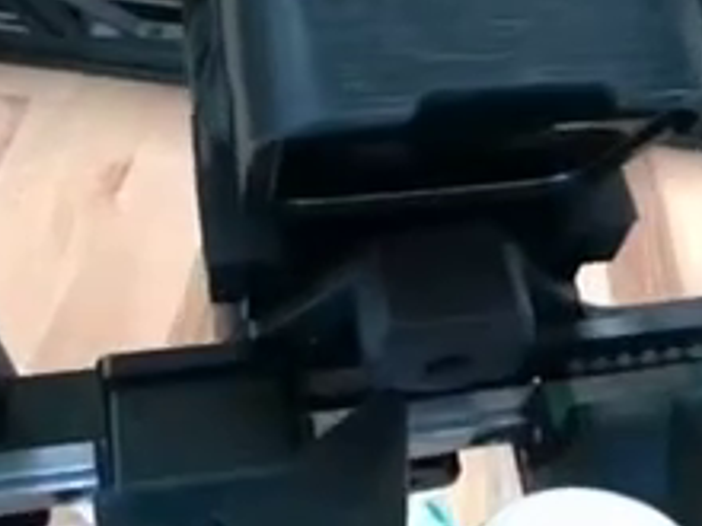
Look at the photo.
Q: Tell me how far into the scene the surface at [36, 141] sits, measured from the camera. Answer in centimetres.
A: I'd say 49.7 centimetres.
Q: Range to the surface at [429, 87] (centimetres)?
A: It's 9.5 centimetres away.
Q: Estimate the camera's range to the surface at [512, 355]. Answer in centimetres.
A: Depth: 14.0 centimetres.
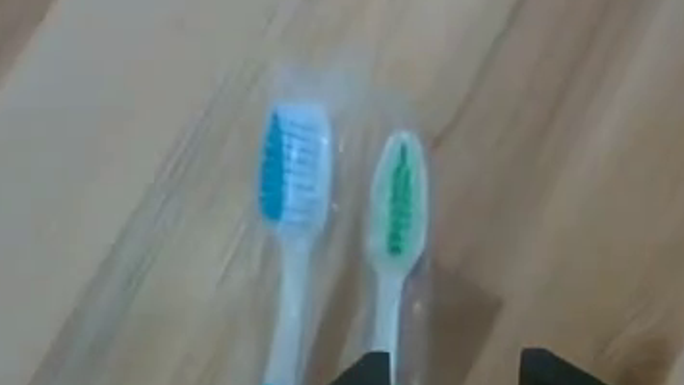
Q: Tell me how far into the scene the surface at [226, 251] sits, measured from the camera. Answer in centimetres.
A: I'd say 14.7 centimetres.
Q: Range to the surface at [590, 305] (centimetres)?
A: It's 14.1 centimetres away.
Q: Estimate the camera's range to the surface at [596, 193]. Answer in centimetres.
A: Depth: 14.7 centimetres.
